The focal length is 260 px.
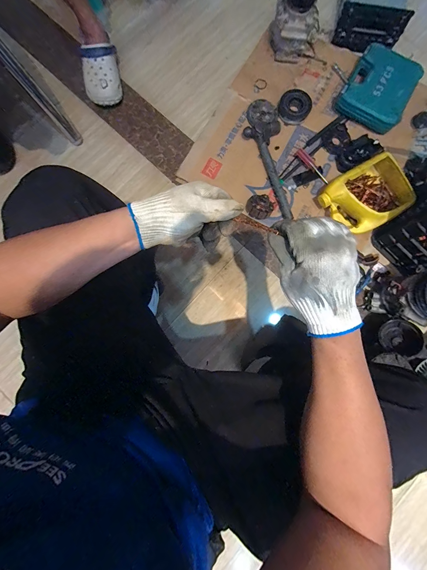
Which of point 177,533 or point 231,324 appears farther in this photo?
point 231,324

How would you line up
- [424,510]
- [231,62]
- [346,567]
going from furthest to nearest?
1. [231,62]
2. [424,510]
3. [346,567]

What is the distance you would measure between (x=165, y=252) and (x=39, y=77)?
2.628 ft

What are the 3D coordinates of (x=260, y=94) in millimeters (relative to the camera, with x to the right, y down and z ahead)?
(163, -658, 824)

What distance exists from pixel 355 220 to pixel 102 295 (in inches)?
27.35

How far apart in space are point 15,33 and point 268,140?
93.3 cm

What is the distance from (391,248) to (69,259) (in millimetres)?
835

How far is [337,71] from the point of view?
0.82m

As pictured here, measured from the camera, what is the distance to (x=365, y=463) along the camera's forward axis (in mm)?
264

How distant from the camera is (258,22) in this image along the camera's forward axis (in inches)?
34.75

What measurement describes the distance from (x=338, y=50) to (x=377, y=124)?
350 mm

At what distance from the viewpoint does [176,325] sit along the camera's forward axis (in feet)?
2.57

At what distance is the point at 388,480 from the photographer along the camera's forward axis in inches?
10.53

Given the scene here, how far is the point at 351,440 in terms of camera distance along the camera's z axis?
0.878 feet

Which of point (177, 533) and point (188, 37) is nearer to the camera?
point (177, 533)

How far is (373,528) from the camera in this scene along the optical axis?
0.26 meters

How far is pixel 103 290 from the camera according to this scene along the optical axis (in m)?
0.49

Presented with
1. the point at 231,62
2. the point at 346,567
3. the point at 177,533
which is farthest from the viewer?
the point at 231,62

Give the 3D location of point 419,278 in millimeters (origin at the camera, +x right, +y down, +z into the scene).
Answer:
(505, -17, 599)

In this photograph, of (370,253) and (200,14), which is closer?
(370,253)

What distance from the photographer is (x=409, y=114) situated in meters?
0.77

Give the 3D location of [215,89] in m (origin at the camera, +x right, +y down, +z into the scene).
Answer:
(0.009, -0.684, 0.841)

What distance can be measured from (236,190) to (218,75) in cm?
44.8
